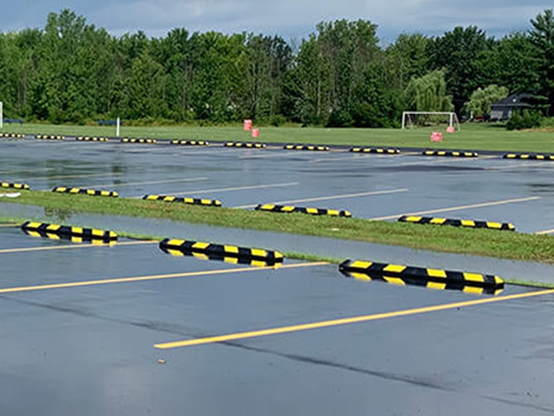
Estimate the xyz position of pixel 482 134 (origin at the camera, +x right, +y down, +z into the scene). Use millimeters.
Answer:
(12579, -4488, 79337)

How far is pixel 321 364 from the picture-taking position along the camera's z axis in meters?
9.53

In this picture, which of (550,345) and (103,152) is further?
(103,152)

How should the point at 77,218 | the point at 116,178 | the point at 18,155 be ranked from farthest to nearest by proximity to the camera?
the point at 18,155 → the point at 116,178 → the point at 77,218

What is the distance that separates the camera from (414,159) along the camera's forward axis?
42669 millimetres

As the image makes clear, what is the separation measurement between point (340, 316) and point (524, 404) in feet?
11.2

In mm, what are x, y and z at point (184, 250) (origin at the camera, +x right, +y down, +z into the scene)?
(-1189, 550, 16352)

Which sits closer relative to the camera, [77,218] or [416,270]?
[416,270]

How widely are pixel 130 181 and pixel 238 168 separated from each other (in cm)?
632

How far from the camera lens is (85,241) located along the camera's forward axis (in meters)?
17.2

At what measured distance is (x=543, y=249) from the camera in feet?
55.8

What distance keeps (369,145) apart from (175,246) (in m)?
39.8

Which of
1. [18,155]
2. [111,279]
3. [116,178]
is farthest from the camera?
[18,155]

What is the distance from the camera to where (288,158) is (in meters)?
42.9

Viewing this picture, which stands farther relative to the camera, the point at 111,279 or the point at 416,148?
the point at 416,148

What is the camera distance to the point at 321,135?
74534mm

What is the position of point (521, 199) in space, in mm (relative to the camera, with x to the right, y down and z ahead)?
(4958, -182, 26337)

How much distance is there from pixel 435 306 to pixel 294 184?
17.8 meters

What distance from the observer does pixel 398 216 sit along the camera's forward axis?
22.1 meters

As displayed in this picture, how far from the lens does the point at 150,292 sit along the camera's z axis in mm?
12826

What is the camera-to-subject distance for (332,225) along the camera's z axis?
1988 centimetres

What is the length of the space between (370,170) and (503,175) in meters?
3.72

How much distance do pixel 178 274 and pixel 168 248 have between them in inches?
92.7
